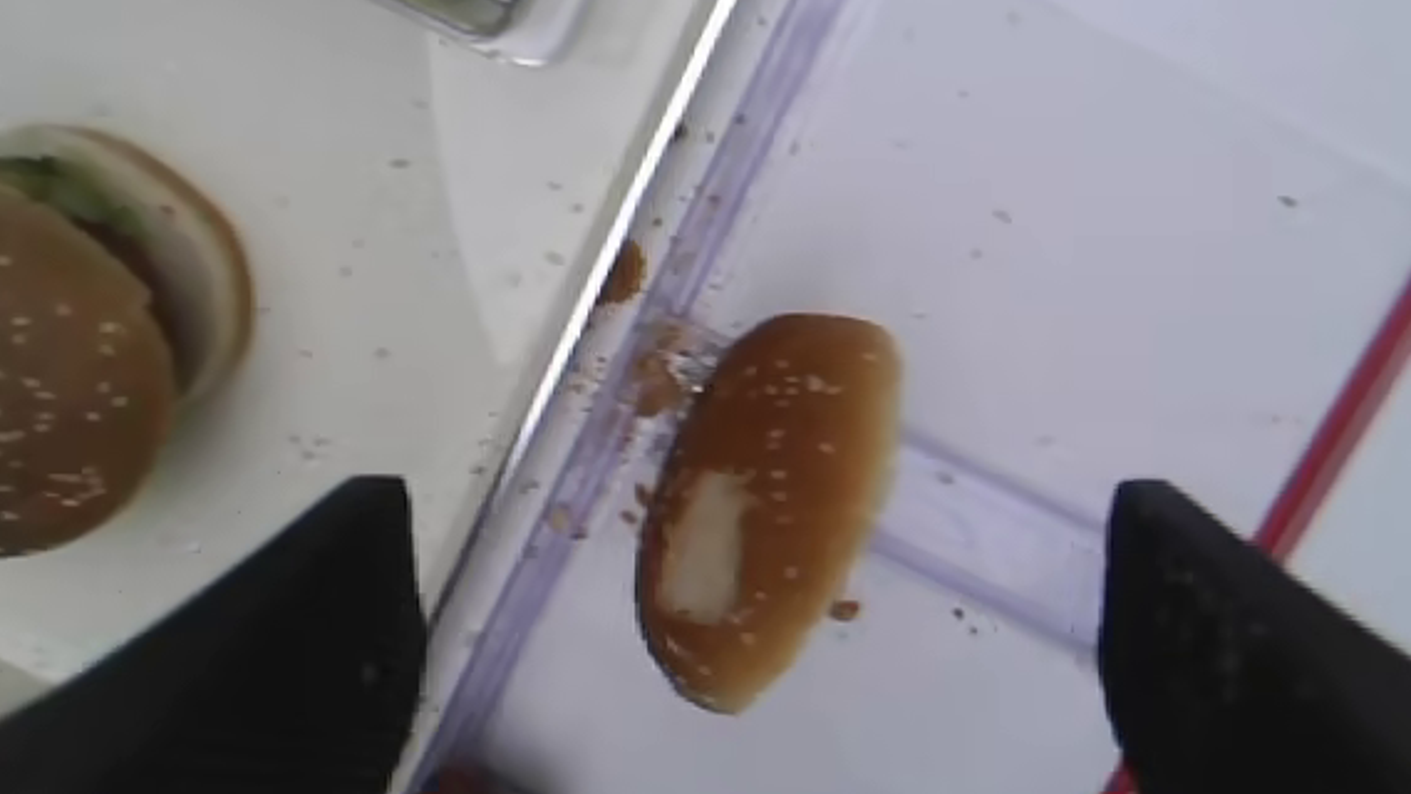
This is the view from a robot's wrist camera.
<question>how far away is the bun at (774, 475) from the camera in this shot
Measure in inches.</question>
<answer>9.4 inches.</answer>
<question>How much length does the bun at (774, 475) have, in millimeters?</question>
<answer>82 millimeters.</answer>
